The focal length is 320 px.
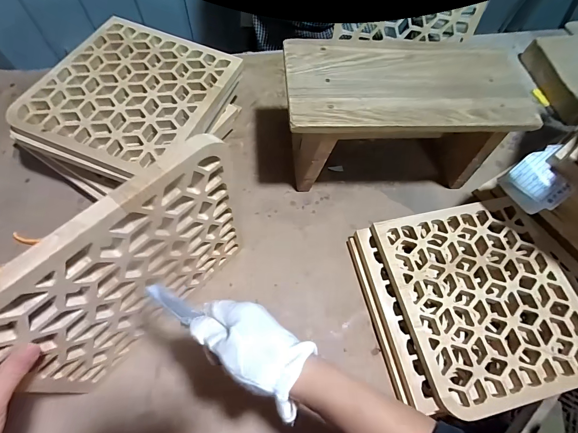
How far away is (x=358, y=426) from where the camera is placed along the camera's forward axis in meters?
0.25

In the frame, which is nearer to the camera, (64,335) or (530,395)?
(64,335)

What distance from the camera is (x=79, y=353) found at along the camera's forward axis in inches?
14.74

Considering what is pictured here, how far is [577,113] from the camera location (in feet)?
2.50

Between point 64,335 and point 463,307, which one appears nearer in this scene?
point 64,335

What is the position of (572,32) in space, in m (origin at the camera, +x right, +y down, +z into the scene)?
(0.816, -0.529, 0.921)

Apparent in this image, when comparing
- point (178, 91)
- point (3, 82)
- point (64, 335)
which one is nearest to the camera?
point (64, 335)

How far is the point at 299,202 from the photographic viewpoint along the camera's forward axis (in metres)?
0.63

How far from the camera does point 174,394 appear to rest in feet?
1.51

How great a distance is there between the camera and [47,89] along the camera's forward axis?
549 mm

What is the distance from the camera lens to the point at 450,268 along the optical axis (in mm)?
535

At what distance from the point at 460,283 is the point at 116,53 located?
751 mm

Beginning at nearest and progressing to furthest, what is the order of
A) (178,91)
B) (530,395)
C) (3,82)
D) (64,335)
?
(64,335)
(530,395)
(178,91)
(3,82)

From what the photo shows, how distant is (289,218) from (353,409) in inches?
15.27

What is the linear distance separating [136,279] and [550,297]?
65.6 centimetres

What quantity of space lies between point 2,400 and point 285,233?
1.374 ft

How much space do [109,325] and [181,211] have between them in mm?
169

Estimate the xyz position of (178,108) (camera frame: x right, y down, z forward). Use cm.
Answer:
(-19.1, -18.5, 55.0)

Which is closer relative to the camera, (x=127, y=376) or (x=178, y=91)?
(x=127, y=376)

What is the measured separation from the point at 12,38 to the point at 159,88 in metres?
1.69

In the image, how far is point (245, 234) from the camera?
58.4 centimetres

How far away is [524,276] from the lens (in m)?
0.55

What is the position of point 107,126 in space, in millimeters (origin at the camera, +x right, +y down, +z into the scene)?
(-298, -148, 526)
